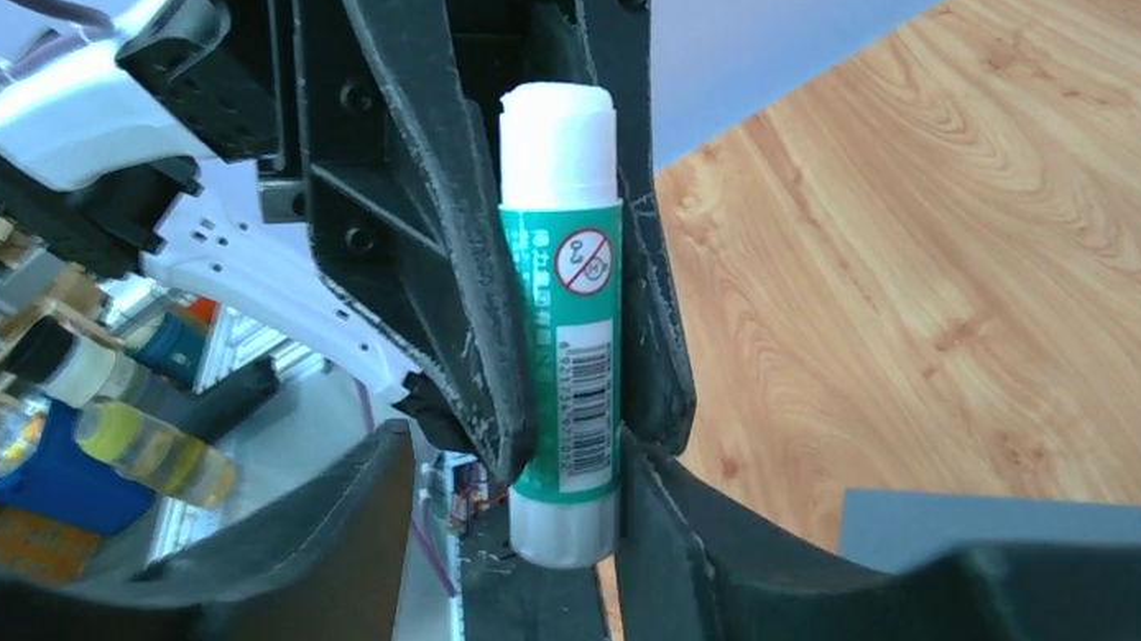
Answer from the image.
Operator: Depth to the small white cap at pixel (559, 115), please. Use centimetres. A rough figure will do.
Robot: 10
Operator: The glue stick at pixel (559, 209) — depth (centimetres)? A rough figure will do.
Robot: 10
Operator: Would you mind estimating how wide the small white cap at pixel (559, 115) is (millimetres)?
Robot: 17
